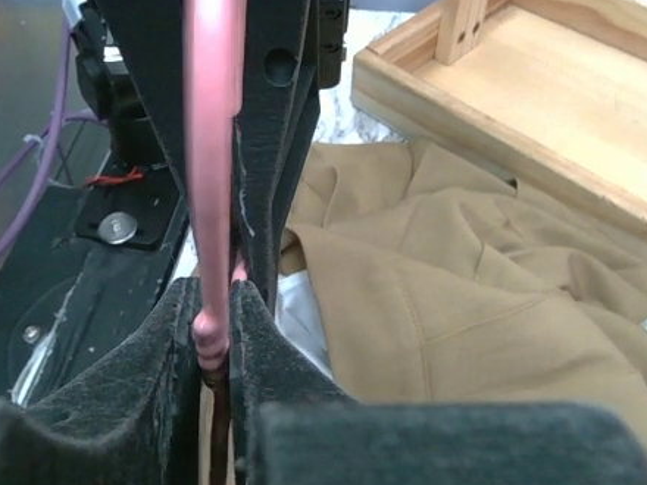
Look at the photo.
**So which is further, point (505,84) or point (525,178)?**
Point (505,84)

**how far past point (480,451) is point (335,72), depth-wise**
0.171 metres

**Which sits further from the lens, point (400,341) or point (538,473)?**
Point (400,341)

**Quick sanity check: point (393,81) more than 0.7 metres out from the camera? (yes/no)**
No

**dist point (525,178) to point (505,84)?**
0.141 metres

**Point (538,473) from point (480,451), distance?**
0.003 metres

